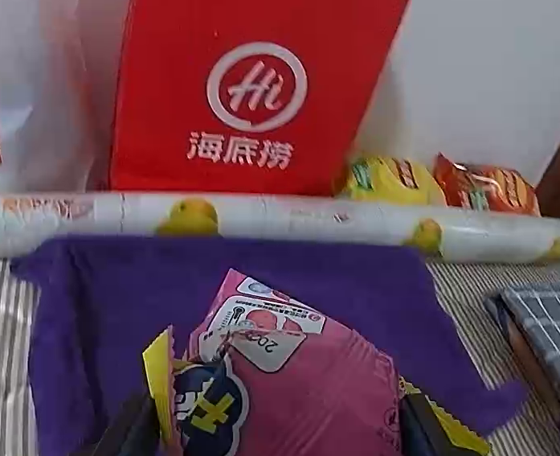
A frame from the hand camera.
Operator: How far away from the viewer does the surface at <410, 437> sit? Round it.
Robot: 10 cm
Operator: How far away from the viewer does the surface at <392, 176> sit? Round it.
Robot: 58 cm
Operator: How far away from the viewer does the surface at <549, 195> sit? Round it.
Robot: 76 cm
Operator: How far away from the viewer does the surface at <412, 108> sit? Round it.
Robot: 62 cm
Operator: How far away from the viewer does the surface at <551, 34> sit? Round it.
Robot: 59 cm
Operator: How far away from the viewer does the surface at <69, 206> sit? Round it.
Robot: 37 cm
